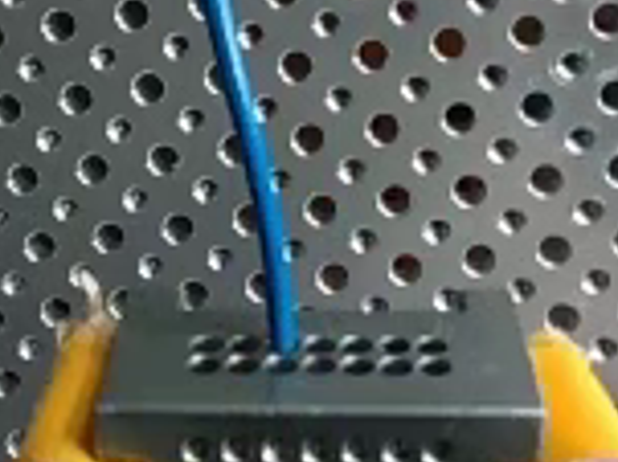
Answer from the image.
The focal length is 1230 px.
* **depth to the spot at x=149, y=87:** 13.0 inches.
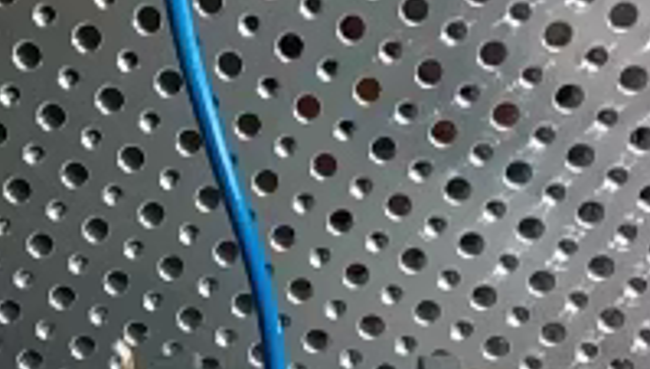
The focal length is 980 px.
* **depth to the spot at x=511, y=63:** 12.4 inches.
